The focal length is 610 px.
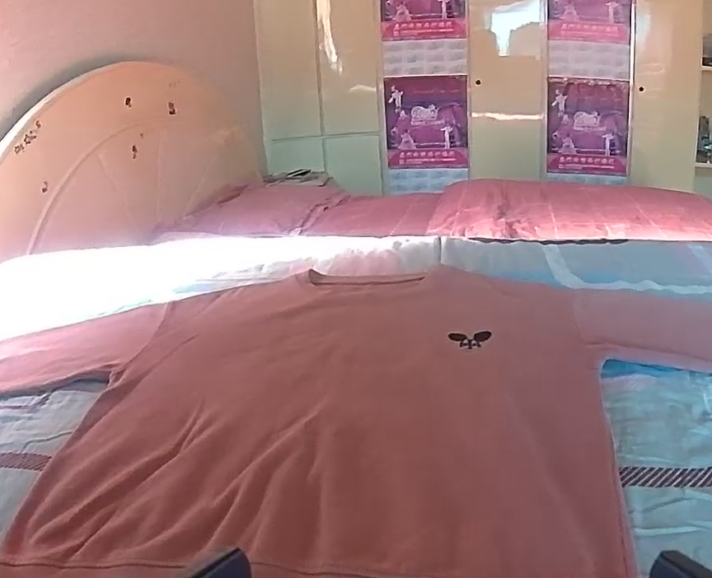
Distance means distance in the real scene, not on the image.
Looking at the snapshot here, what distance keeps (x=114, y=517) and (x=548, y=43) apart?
8.911 feet

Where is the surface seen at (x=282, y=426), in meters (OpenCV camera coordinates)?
(-0.062, 0.111, 0.500)

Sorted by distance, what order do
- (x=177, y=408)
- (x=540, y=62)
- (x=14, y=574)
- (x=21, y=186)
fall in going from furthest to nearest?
(x=540, y=62) > (x=21, y=186) > (x=177, y=408) > (x=14, y=574)

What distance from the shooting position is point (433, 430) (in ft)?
1.528

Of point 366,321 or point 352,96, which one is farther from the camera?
point 352,96

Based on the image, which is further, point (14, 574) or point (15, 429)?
point (15, 429)

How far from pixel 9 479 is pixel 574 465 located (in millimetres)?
506

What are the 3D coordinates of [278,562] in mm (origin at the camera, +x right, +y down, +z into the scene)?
(-54, 168, 362)

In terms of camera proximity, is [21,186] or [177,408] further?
[21,186]

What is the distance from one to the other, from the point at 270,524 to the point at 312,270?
44.4 centimetres

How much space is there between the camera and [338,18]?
8.981 feet

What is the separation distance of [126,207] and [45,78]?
1.652 ft

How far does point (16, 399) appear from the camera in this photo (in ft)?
2.143

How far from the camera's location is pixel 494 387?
0.508 metres

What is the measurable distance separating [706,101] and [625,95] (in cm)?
55.2

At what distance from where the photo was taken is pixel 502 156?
9.163 ft

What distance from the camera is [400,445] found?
0.453 metres

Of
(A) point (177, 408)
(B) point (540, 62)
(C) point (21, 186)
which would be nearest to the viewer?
(A) point (177, 408)

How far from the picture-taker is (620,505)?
1.198 ft

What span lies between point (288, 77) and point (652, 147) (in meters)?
1.732

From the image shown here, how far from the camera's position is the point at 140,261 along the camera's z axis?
0.919 meters

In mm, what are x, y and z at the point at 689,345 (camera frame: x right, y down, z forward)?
(317, 45, 533)

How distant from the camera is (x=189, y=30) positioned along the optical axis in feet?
7.273
